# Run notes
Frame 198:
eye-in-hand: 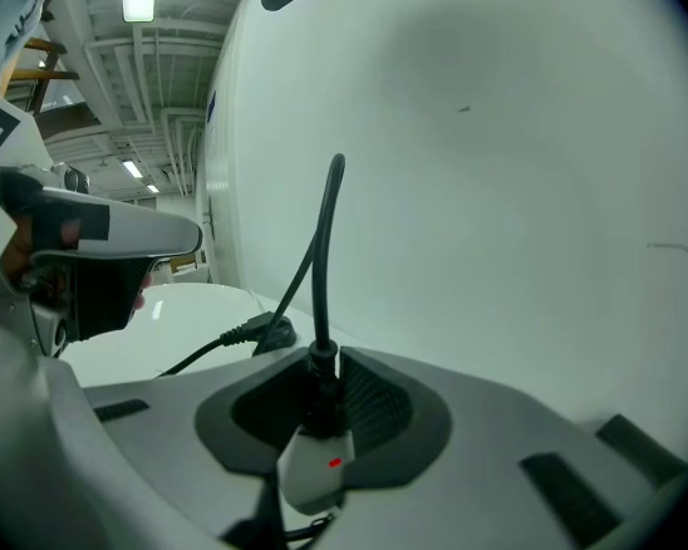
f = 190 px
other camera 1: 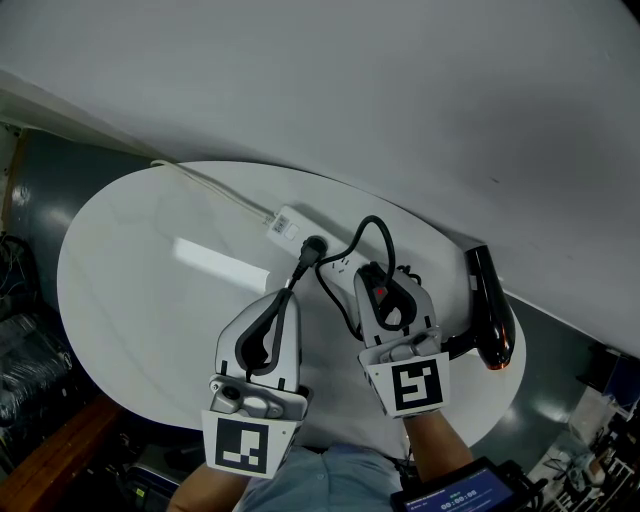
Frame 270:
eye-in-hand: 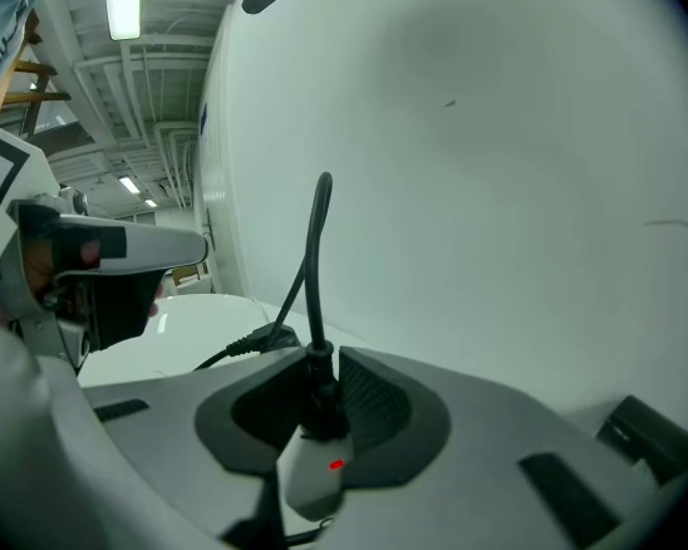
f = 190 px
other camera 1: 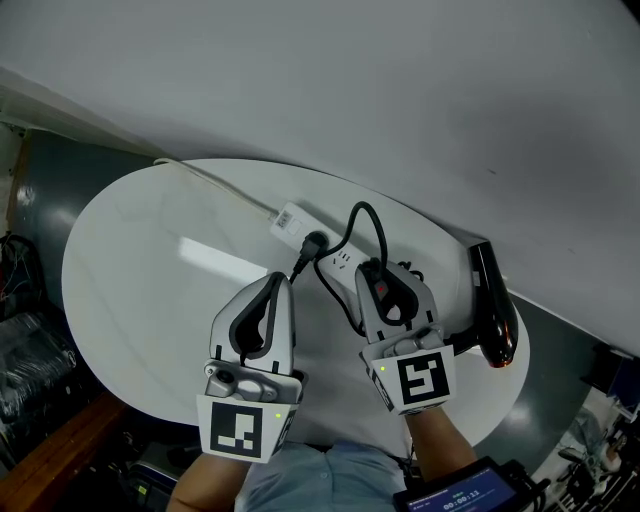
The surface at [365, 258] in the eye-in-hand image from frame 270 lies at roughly 0.219 m from the camera.
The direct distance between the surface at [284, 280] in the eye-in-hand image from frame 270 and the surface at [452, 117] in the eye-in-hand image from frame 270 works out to 0.384 m.
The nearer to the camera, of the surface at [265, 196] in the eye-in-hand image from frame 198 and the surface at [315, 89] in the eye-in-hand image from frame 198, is the surface at [315, 89] in the eye-in-hand image from frame 198.
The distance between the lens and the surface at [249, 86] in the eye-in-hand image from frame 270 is 0.289 m.
